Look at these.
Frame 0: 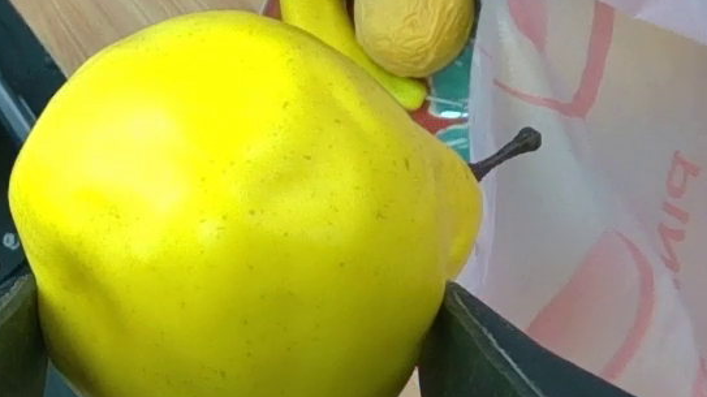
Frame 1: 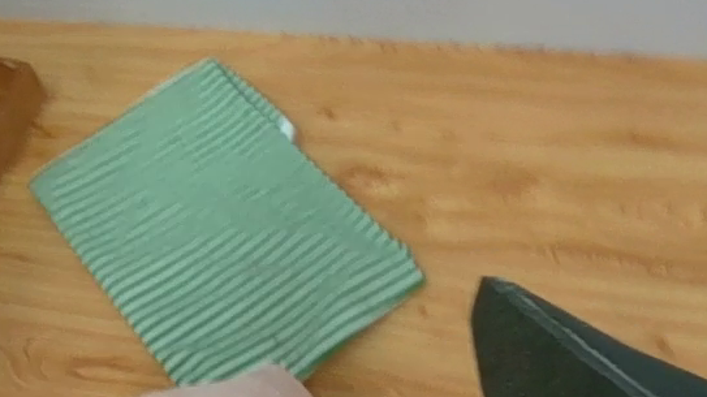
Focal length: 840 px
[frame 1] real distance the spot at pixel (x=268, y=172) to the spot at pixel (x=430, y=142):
13 centimeters.
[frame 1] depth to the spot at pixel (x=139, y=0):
75 centimeters.
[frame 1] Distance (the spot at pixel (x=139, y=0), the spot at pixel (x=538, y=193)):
39 centimeters.
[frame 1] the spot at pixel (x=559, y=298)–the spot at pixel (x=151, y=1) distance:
44 centimeters.
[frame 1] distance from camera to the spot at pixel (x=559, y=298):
62 centimeters.
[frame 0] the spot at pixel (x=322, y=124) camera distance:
11 centimeters.
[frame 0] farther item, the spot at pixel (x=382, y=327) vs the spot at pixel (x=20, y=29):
The spot at pixel (x=20, y=29).
